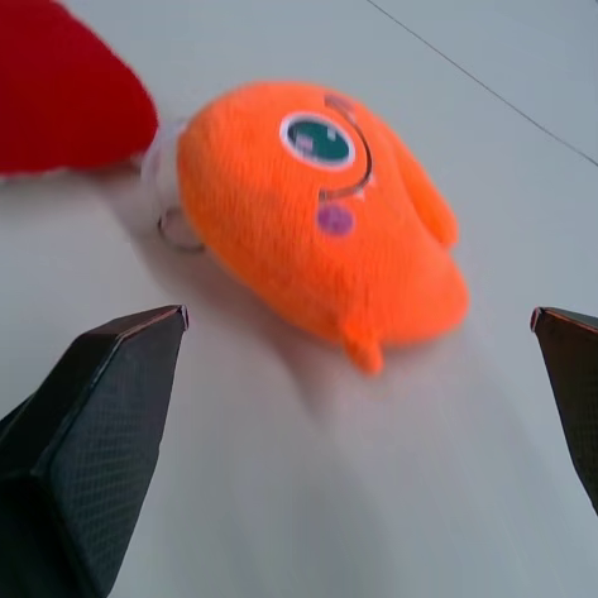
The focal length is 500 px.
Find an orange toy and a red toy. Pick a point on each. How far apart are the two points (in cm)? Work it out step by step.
Orange toy: pixel (306, 215), depth ≈ 13.7 cm
Red toy: pixel (17, 76), depth ≈ 14.1 cm
Gap in the image plane ≈ 9.2 cm
Depth gap = 14.1 − 13.7 = 0.4 cm
Straight-line distance = √(gap in the image plane² + depth gap²) = √(9.2² + 0.4²) = 9.2 cm
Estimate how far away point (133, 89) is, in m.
0.163
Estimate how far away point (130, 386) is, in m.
0.074
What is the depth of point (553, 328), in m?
0.096
